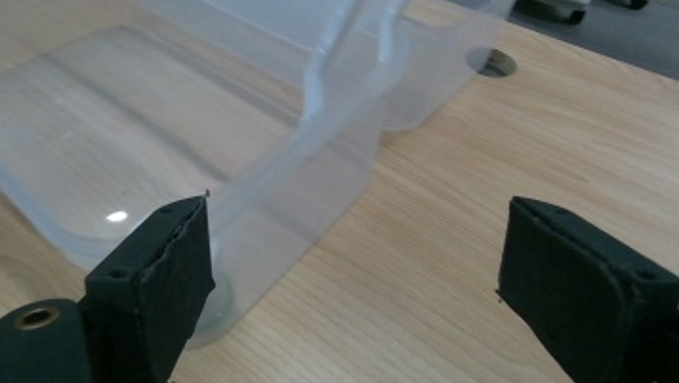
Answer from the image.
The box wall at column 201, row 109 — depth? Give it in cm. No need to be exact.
32 cm

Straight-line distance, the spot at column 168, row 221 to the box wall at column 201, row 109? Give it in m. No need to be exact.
0.26 m

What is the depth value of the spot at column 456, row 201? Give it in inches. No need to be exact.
11 in

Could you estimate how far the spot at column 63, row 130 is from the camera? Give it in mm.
293 mm

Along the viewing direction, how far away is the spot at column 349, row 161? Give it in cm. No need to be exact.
27 cm

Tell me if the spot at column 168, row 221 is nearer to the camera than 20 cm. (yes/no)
yes

